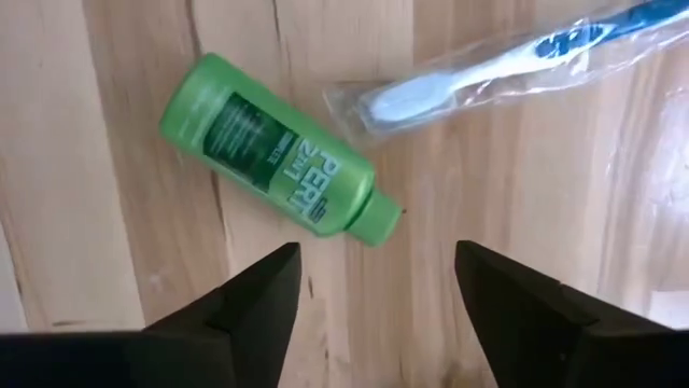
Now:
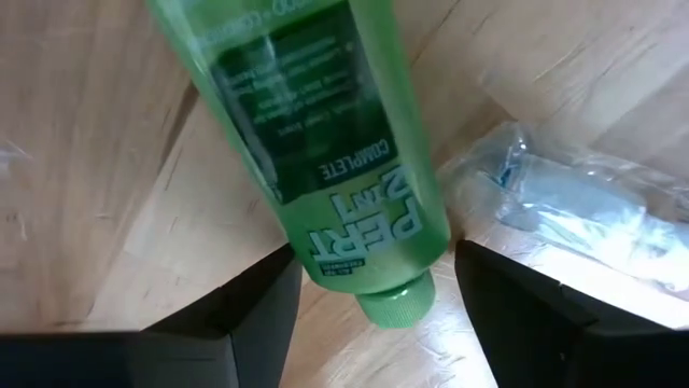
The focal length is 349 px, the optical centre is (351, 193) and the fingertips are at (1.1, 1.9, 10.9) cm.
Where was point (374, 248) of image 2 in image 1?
[323, 187]
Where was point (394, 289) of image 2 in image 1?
[363, 205]
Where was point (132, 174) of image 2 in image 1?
[211, 232]
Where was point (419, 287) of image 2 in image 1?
[376, 191]
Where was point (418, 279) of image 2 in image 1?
[372, 188]
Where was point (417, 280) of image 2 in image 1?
[372, 189]
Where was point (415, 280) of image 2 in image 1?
[371, 190]
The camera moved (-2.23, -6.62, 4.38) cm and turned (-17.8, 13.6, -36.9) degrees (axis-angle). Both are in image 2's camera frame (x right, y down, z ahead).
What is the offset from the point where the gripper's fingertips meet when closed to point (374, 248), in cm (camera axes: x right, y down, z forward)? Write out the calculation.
In image 1: (323, 187)
Lens distortion: small
Corrected for the turn = (323, 187) rotated by (17.8, -13.6, 36.9) degrees = (284, 33)
Shift in y = 33 - 248 = -215 px
Pixels from centre = 33 - 193 = -160 px
Depth = (focal length * move down - pixels from centre * move ahead) / shift = (349 * (-6.62) - (-160) * 4.38) / (-215) = (-2310.38 - (-700.8)) / (-215) = -1609.58 / (-215) = 7.5 cm
Right of the camera = (x - centre x) * depth / focal length = (374 - 351) * 7.5 / 349 = 0.5 cm
Down from the camera = (y - centre y) * depth / focal length = (248 - 193) * 7.5 / 349 = 1.2 cm
From the fingertips = (right, down, depth) - fingertips = (0.5, 1.2, 7.5) - (1.1, 1.9, 10.9) = (-0.6, -0.7, -3.4) cm
Between the fingers? no
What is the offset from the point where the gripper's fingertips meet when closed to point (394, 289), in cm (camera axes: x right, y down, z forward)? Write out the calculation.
In image 1: (363, 205)
Lens distortion: small
Corrected for the turn = (363, 205) rotated by (17.8, -13.6, 36.9) degrees = (309, 78)
Shift in y = 78 - 289 = -211 px
Pixels from centre = 78 - 193 = -115 px
Depth = (focal length * move down - pixels from centre * move ahead) / shift = (349 * (-6.62) - (-115) * 4.38) / (-211) = (-2310.38 - (-503.7)) / (-211) = -1806.68 / (-211) = 8.6 cm
Right of the camera = (x - centre x) * depth / focal length = (394 - 351) * 8.6 / 349 = 1.1 cm
Down from the camera = (y - centre y) * depth / focal length = (289 - 193) * 8.6 / 349 = 2.4 cm
From the fingertips = (right, down, depth) - fingertips = (1.1, 2.4, 8.6) - (1.1, 1.9, 10.9) = (0.0, 0.5, -2.3) cm
Between the fingers? yes
